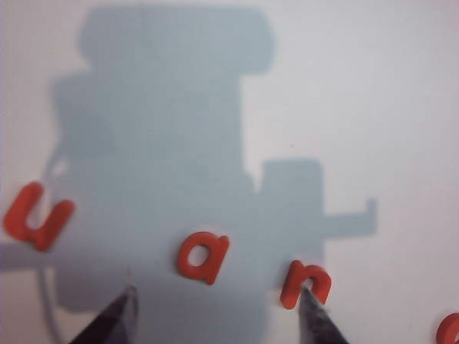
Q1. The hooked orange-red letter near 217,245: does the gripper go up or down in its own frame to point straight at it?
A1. Down.

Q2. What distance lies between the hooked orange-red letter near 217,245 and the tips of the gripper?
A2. Around 73 millimetres.

